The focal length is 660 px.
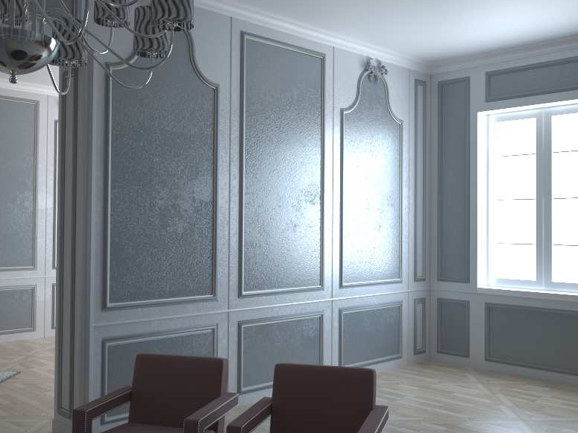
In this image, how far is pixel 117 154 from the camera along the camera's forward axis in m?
3.93

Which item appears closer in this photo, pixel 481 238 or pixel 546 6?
pixel 546 6

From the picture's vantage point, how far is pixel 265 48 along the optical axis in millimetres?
4725

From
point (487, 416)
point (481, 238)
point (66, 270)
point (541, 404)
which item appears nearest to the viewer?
point (66, 270)

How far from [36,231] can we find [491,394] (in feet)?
16.5

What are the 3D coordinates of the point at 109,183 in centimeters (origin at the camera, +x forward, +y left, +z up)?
(388, 104, 19)

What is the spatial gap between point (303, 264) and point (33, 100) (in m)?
4.02

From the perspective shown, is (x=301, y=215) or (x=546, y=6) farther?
(x=301, y=215)

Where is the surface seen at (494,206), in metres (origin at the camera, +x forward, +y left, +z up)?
(5.82, -1.83, 0.09)

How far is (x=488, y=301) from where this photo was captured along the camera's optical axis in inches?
223

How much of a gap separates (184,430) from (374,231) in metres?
3.20

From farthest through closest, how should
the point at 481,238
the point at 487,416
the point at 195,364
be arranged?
the point at 481,238
the point at 487,416
the point at 195,364

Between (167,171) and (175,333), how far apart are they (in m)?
1.02

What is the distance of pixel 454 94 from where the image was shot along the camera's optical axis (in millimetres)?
5943

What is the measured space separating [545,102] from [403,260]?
1.78 metres

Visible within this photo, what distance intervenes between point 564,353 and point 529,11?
2.65 metres

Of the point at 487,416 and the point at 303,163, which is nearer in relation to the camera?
the point at 487,416

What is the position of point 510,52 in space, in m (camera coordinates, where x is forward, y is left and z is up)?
(5.52, -1.87, 1.39)

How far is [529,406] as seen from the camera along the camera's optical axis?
14.8 ft

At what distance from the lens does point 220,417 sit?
2858mm

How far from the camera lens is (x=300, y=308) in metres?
4.96

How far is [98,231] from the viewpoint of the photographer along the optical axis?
12.6ft

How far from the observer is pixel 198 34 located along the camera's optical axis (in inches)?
170
